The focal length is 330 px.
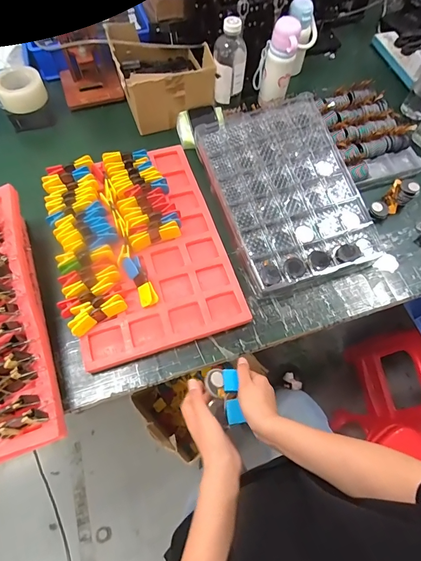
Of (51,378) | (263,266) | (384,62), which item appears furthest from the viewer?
(384,62)

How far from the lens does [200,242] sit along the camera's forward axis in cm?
74.5

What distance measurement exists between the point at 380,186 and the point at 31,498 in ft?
5.00

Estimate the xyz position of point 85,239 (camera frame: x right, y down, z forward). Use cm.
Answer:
(-26.5, -8.7, 70.6)

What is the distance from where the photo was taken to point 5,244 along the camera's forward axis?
2.069ft

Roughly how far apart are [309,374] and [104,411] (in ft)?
2.76

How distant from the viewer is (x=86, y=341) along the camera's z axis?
0.65 m

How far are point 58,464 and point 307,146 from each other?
133.5cm

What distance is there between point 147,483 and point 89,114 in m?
1.27

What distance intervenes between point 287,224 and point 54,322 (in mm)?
562

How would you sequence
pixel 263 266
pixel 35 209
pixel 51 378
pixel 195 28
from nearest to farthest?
1. pixel 51 378
2. pixel 263 266
3. pixel 35 209
4. pixel 195 28

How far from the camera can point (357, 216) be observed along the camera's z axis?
76.3 cm

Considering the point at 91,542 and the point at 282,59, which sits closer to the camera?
the point at 282,59

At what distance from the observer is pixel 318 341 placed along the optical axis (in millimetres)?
1412

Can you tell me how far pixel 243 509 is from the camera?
1.274ft

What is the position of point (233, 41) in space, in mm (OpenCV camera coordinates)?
(55, -568, 794)

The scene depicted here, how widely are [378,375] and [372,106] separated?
88.0cm

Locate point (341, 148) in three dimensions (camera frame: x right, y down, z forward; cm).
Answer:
(33.0, -33.2, 84.0)

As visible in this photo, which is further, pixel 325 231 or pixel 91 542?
pixel 91 542

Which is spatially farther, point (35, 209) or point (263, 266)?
point (35, 209)

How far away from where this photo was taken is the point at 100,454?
1.25 metres

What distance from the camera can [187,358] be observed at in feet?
2.15

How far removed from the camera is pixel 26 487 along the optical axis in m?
1.21
